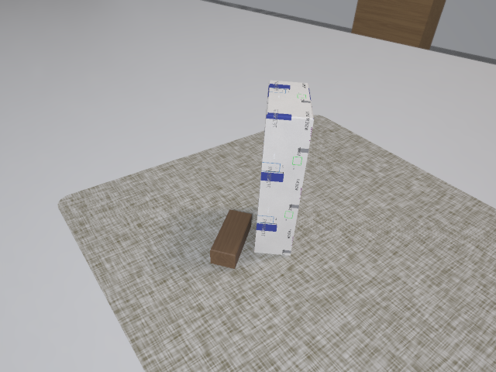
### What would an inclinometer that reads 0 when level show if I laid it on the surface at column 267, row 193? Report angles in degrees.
90°

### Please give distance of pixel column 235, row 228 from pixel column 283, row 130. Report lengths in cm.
11.0 centimetres

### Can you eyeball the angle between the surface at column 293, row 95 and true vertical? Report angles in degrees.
90°

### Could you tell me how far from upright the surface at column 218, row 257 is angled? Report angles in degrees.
0°

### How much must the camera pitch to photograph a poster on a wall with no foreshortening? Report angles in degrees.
37°

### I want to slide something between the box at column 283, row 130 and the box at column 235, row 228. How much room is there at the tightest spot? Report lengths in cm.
0.5 centimetres

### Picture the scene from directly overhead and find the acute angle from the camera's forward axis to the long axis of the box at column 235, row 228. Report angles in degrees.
13°

